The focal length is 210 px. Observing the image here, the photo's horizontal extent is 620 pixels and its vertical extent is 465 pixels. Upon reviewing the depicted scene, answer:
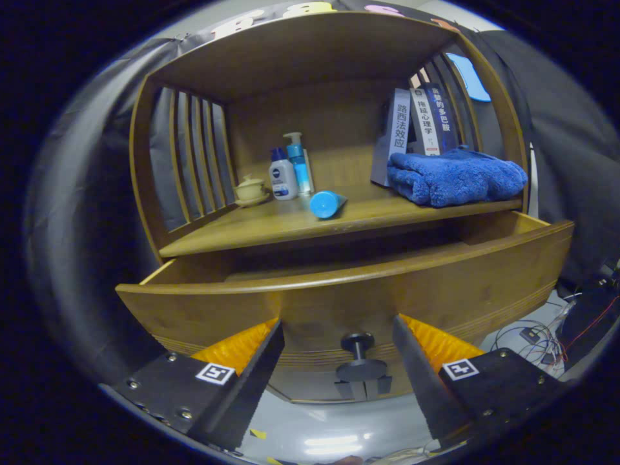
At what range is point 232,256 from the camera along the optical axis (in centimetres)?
42.8

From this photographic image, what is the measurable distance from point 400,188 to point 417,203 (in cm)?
6.8

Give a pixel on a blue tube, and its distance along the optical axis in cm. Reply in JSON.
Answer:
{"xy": [327, 204], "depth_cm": 23.1}

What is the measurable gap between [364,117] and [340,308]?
1.767ft

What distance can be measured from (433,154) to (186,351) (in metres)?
0.525

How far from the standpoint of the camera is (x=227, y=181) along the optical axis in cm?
51.6

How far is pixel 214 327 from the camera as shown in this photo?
15.0cm

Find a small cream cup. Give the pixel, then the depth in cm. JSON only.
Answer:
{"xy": [251, 190], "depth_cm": 47.6}

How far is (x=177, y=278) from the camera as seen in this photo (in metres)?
0.259

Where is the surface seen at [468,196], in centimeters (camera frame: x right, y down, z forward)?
(16.8, -4.7, 17.9)

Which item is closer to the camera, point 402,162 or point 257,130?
point 402,162

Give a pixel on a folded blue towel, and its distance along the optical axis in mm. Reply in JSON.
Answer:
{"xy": [456, 175], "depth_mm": 177}

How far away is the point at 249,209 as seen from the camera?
1.521 ft

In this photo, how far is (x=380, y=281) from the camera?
4.87 inches

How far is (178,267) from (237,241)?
12.5cm

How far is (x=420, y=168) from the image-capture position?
20.5cm

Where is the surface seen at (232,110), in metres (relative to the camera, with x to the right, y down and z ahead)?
(-0.240, -0.406, 0.488)

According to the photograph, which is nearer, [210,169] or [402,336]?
[402,336]

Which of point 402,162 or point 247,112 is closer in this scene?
point 402,162

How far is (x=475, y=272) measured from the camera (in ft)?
0.383

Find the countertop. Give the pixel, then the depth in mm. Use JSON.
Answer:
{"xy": [283, 226], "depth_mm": 253}
